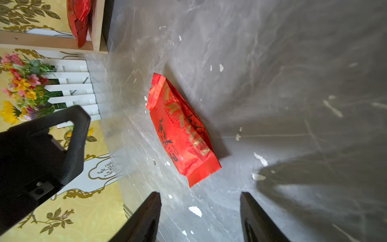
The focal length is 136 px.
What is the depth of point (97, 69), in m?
0.385
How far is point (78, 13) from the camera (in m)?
0.204
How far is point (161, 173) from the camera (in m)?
0.224
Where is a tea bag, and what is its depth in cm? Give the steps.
Location: (179, 134)
Edge pixels: (152, 85), (208, 176)
Size in pixels = √((208 - 152)² + (176 - 85)²) = 107 px
Physical size ≈ 10.3 cm
Depth = focal length · physical size / size in pixels = 136 · 10.3 / 107 = 13.1 cm
